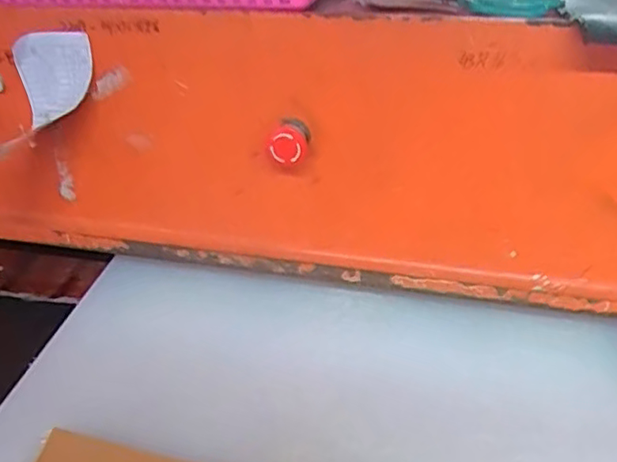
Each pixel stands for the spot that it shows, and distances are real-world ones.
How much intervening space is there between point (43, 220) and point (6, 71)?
18.7cm

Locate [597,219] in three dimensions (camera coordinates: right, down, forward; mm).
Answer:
(262, -10, 545)

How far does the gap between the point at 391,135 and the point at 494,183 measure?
0.352ft

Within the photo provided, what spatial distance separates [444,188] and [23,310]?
19.97 inches

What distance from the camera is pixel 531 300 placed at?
1.907 feet

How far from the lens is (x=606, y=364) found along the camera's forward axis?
0.57 m

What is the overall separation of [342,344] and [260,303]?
98 mm

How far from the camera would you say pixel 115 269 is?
67.6 cm

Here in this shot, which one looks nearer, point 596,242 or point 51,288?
point 596,242

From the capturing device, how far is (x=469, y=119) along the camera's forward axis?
53.7 cm

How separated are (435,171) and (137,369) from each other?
0.36 metres

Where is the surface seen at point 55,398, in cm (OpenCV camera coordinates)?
(-25.3, 16.7, 60.2)

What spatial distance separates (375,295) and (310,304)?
70 mm

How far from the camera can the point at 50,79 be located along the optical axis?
55.7 cm

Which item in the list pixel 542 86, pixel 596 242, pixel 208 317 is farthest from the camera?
pixel 208 317

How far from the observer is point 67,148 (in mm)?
636

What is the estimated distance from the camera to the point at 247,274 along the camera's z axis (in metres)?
0.64

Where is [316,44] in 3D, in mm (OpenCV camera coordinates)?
(7, -155, 501)

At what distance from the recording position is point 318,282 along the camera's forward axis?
63.7 centimetres

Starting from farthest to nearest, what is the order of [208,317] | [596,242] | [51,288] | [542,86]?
[51,288]
[208,317]
[596,242]
[542,86]

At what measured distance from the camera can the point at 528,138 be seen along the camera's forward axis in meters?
0.53

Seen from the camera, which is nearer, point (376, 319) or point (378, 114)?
point (378, 114)

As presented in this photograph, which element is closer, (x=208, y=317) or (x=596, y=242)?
(x=596, y=242)
